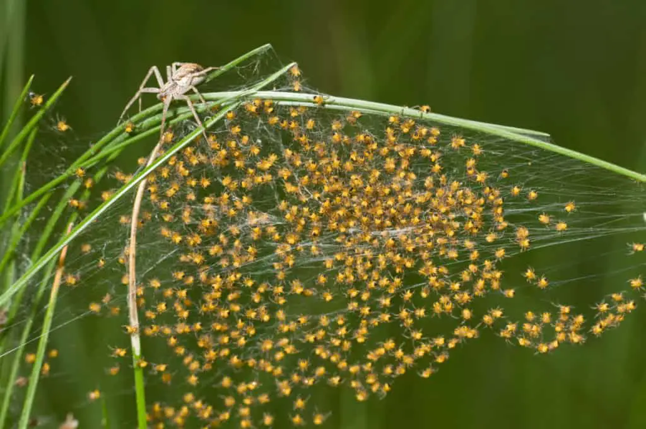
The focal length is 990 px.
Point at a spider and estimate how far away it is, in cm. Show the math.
Location: (173, 88)
Opposite edges: (118, 118), (216, 67)
Apparent size = sqrt((216 - 118)^2 + (118 - 67)^2) = 110 px
Physical size: about 1.8 cm
Distance from the camera = focal length * physical size / apparent size = 990 * 1.8 / 110 = 16.2 cm
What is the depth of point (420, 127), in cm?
16.7
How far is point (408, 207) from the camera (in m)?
0.166
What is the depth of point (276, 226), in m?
0.175
